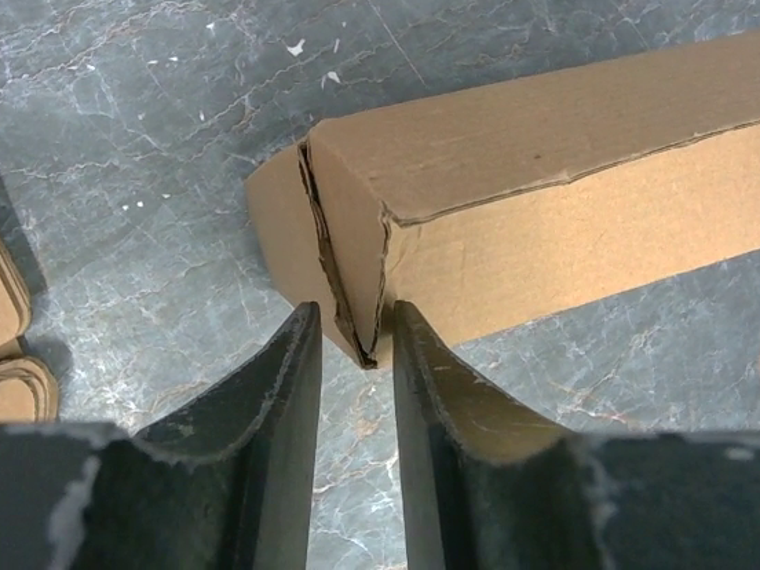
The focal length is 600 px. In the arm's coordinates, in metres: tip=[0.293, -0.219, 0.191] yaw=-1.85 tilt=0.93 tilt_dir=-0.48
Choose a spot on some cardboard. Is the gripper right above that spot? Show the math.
Cardboard: pixel (501, 201)
Going straight down, the gripper lands at: (345, 311)
Offset right in the image: about 0.034 m
Offset up in the image: about 0.027 m
Image right, in the arm's axes = (cos(yaw), sin(yaw)) = (cos(-1.85), sin(-1.85)) = (-0.276, -0.961)
Image up, in the arm's axes = (-sin(yaw), cos(yaw)) = (0.961, -0.276)
Move = offset right * image right + offset up * image up = 0.034 * (-0.276, -0.961) + 0.027 * (0.961, -0.276) = (0.017, -0.040) m
Goal = tip + move = (0.293, -0.219) + (0.017, -0.040) = (0.310, -0.259) m
Length of the move = sqrt(0.017^2 + (-0.040)^2) = 0.043 m
Lined up (within 0.02 m)? 0.043 >= 0.02, so no
